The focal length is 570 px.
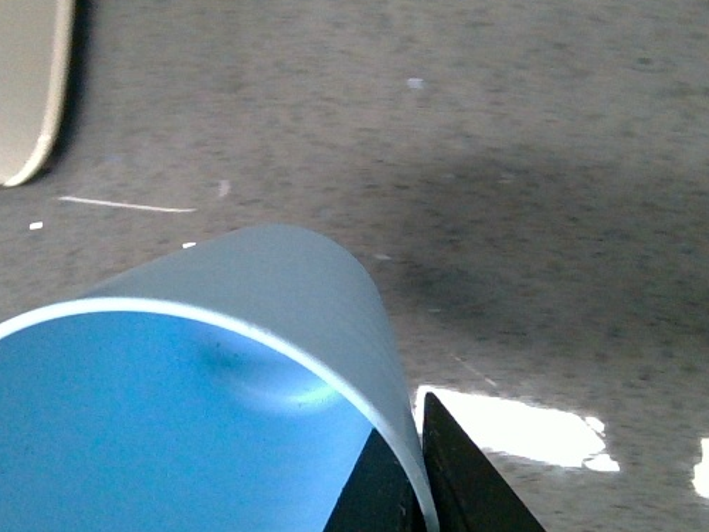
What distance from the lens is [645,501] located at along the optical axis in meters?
0.203

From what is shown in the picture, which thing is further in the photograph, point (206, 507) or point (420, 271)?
point (420, 271)

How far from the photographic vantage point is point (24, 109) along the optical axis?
0.959 ft

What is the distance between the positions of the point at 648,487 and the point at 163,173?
26.5 cm

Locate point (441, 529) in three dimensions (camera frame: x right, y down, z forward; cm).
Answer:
(1.2, 3.5, 7.5)

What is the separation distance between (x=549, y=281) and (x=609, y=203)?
3.6cm

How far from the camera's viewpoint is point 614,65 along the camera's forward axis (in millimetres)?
212

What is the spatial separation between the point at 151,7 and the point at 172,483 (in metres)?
0.270

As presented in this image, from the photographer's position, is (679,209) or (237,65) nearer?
(679,209)

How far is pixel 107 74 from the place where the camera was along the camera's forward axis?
1.053ft

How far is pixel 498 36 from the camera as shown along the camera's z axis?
23.1cm

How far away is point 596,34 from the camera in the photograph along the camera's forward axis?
215mm

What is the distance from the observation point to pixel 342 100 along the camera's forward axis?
0.850 feet

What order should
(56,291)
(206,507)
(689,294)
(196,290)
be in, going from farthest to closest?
(56,291), (689,294), (206,507), (196,290)

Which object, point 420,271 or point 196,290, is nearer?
point 196,290

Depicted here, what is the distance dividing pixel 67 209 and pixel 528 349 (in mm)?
269

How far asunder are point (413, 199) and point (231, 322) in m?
0.182

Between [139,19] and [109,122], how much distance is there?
2.32 inches

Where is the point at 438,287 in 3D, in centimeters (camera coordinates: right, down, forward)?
(3.5, 0.9, 23.8)

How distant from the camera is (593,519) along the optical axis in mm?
209

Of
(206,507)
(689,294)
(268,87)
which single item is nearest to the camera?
(206,507)

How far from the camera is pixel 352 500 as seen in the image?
7.1cm

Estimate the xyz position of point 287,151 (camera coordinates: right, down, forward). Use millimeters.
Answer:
(-32, -55, 271)
